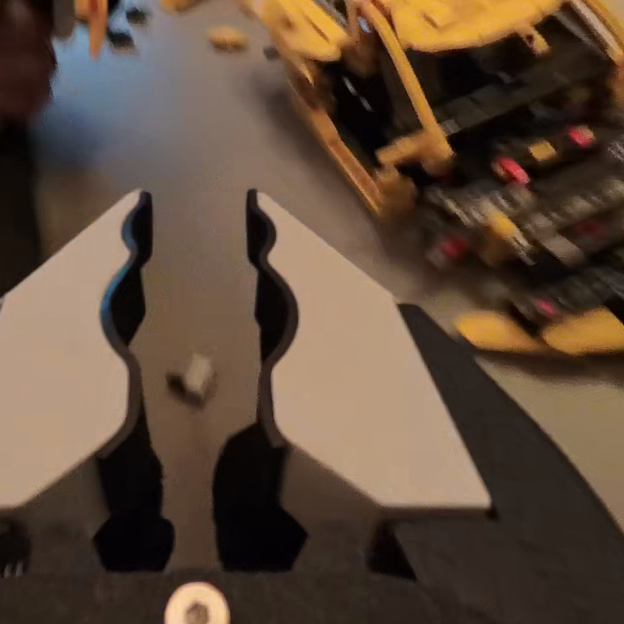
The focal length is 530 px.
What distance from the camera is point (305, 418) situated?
7.7 cm

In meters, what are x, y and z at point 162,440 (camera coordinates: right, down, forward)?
(-0.059, 0.049, 0.203)

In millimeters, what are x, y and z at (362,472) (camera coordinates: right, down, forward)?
(5, 20, 72)

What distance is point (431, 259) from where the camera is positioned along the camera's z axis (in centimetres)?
21.4

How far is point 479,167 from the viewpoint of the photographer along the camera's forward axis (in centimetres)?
23.1

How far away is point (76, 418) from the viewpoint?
71mm

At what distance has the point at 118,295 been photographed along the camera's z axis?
9.4cm

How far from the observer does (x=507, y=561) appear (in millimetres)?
66

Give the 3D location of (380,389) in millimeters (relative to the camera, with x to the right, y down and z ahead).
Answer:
(9, 11, 83)

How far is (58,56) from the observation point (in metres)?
0.341

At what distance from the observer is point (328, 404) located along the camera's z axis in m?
0.079

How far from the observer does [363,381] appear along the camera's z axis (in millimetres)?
84
